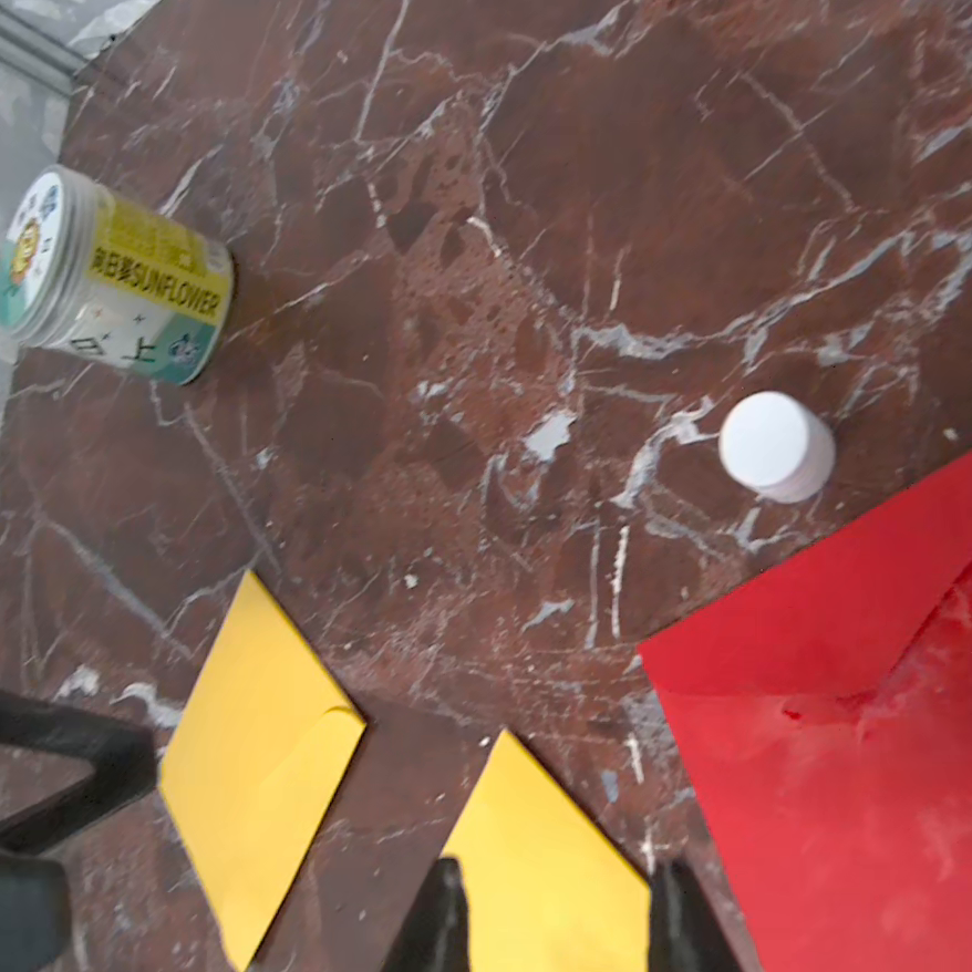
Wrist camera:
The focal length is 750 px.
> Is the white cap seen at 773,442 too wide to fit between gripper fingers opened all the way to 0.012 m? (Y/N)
Y
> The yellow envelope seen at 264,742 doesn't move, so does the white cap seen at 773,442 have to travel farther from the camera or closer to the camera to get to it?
farther
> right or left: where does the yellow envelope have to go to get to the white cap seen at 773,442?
right
